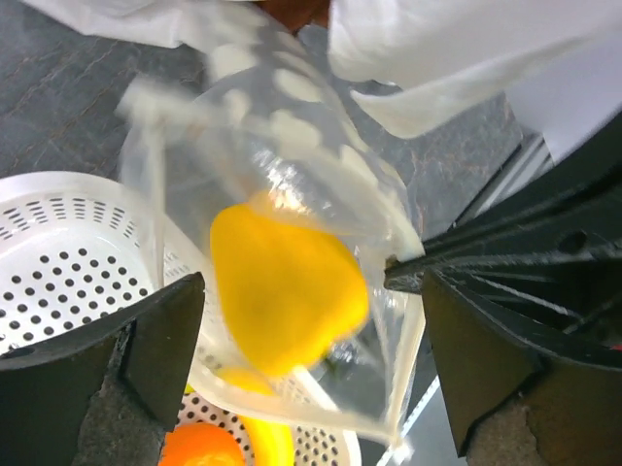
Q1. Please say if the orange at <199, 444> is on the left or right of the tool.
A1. left

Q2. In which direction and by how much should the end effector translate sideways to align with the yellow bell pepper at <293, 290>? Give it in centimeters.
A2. left 0.9

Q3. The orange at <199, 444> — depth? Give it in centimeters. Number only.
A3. 28.3

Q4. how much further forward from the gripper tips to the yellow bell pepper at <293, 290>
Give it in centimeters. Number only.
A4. 1.1

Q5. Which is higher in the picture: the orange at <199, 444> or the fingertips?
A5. the fingertips

